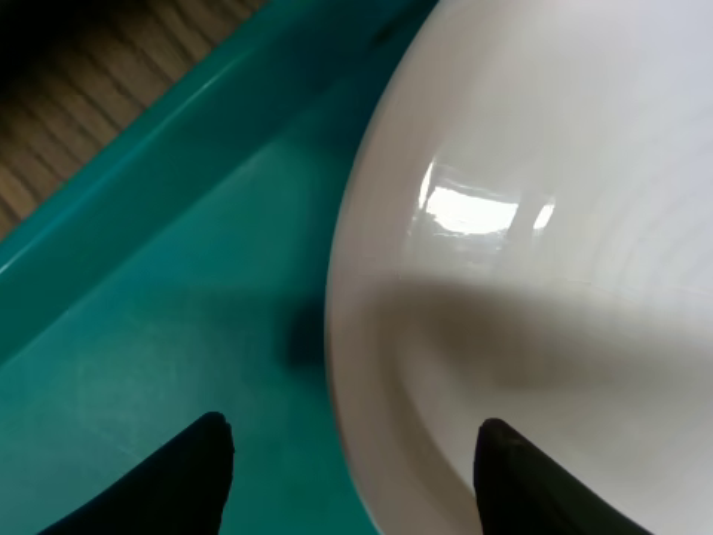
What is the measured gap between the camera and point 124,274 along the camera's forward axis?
109 mm

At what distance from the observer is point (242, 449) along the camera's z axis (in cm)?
12.0

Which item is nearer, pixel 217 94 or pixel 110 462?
pixel 217 94

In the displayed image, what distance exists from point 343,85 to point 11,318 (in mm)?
91

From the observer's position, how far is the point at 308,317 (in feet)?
0.365

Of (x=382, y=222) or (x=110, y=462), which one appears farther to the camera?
(x=110, y=462)

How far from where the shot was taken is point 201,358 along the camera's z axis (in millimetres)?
114

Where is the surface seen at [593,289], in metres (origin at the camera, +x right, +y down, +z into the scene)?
(0.054, 0.005, 0.110)

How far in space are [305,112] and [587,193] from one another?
0.063 m

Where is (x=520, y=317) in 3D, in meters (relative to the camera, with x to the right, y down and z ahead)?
(0.038, 0.011, 0.111)

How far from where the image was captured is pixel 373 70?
98 millimetres

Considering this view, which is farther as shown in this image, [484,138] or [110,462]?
[110,462]

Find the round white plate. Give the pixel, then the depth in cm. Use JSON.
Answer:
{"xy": [591, 223], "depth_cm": 10.6}

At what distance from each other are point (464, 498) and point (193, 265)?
0.280ft

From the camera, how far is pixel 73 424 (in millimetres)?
118

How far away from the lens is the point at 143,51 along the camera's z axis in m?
0.098

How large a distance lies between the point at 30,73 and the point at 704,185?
0.145 m

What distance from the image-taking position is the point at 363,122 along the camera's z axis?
0.101 m
